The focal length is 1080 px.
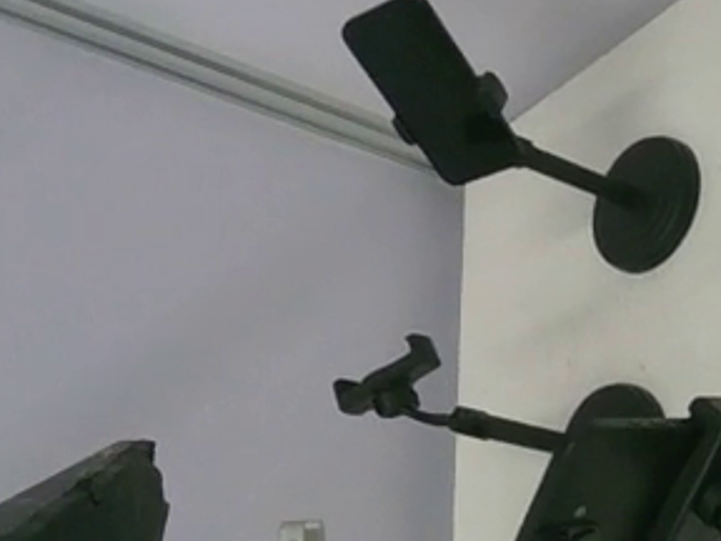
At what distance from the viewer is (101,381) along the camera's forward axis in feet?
3.09

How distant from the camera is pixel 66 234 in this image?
3.189ft

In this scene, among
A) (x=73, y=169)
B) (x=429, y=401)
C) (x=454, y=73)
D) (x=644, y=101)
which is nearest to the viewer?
(x=454, y=73)

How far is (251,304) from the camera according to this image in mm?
1033

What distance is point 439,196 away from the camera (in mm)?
1179

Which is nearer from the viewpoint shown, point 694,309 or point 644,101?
point 694,309

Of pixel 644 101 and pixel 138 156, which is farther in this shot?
pixel 138 156

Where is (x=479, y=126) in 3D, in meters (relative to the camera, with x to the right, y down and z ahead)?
(0.087, -0.102, 0.774)

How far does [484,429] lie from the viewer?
0.75m

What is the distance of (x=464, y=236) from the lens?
1151mm

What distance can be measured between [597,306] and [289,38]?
387 millimetres

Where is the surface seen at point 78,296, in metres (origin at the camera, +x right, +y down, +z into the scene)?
(-0.237, 0.024, 0.958)

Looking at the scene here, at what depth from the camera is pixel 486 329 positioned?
103.5 centimetres

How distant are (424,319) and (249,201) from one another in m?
0.21

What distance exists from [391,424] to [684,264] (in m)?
0.37

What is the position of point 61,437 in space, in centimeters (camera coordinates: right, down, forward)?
(-24.2, 13.8, 91.3)

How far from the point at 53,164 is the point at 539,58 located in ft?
1.47

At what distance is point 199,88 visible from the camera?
107.9cm

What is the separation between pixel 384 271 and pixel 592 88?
28.3cm

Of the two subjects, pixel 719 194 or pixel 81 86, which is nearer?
pixel 719 194

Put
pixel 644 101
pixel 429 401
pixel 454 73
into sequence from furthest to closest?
pixel 429 401 > pixel 644 101 > pixel 454 73

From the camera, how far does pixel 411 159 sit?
1167 millimetres

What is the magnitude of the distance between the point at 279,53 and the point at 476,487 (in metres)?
0.45
